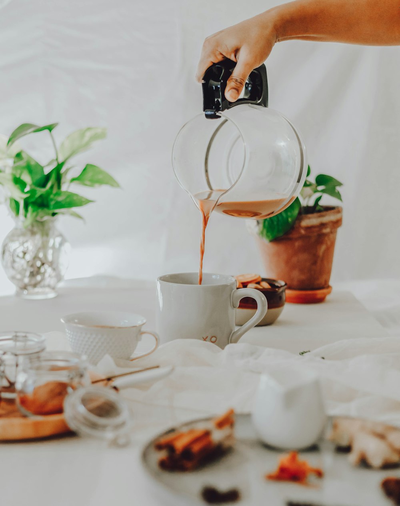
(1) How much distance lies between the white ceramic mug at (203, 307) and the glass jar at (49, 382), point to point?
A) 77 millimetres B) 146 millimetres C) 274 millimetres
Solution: C
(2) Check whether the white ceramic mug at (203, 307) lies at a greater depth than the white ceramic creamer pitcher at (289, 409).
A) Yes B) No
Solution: A
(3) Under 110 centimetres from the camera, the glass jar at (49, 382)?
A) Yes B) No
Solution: A
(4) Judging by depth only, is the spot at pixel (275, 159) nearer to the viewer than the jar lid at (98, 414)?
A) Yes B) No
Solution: B
